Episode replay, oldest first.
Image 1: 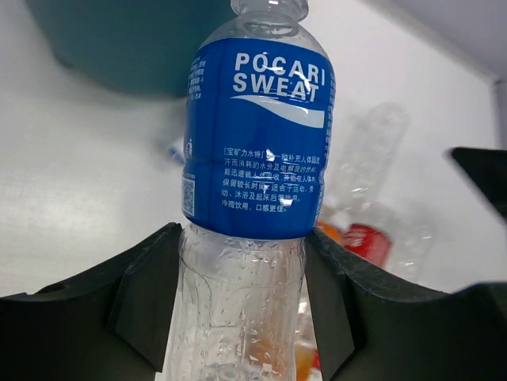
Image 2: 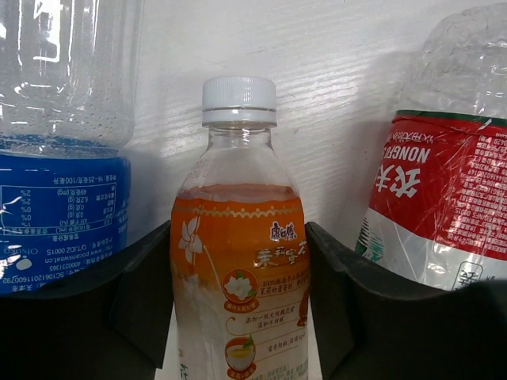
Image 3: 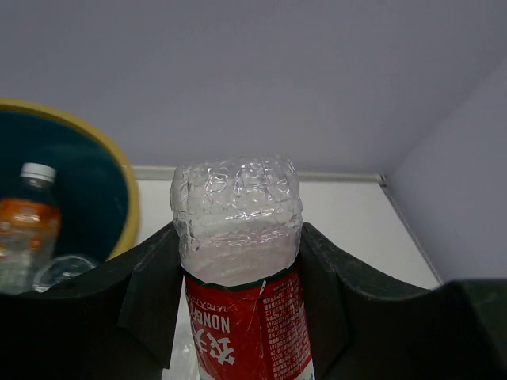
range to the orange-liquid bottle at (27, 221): 0.336 m.
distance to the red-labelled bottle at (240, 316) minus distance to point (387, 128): -0.640 m.
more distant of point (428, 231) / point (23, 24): Point (428, 231).
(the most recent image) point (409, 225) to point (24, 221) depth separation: 0.550 m.
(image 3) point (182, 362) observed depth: 0.416 m.
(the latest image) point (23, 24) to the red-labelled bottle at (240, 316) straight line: 0.488 m.
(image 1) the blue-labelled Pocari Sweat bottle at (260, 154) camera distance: 0.109 m.
